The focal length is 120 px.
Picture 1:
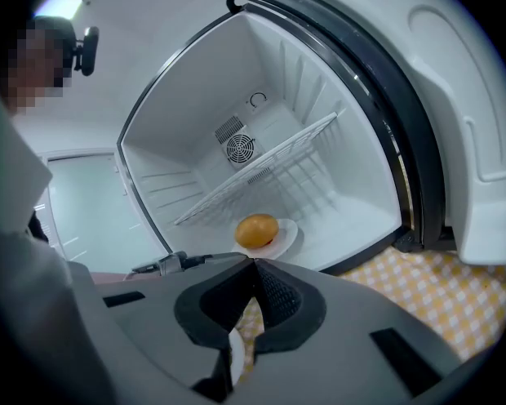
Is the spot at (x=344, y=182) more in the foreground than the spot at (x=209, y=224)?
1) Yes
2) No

1

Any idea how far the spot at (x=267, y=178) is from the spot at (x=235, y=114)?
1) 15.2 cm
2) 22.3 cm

2

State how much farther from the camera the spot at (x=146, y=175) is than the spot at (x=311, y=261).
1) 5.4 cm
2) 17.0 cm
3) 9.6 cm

1

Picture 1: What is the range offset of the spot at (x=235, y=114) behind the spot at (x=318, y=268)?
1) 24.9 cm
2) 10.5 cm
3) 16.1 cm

3

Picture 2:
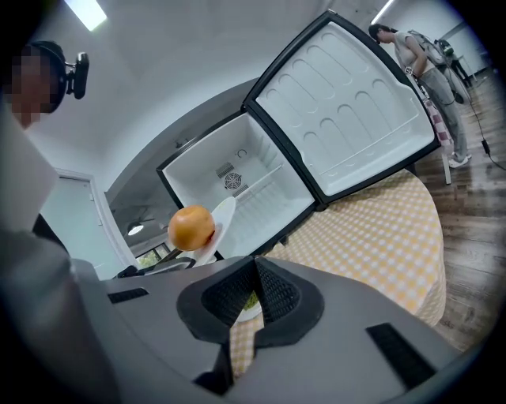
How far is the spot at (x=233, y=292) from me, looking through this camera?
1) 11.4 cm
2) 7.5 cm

2

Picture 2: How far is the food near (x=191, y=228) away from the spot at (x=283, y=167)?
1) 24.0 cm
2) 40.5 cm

2

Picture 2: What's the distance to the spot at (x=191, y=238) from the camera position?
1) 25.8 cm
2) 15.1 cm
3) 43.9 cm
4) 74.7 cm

2

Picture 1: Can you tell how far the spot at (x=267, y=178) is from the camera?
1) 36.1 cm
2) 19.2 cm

1

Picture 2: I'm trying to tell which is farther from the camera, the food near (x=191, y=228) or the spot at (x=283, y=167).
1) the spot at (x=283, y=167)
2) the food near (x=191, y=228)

1

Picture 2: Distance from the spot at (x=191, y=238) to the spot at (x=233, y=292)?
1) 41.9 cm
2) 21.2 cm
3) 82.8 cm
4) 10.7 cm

4

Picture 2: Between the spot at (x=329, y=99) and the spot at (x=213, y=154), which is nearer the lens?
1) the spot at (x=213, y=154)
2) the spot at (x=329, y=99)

2

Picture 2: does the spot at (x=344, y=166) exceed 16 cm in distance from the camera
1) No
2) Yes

2

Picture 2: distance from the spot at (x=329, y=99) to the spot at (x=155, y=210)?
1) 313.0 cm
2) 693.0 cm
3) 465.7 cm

3

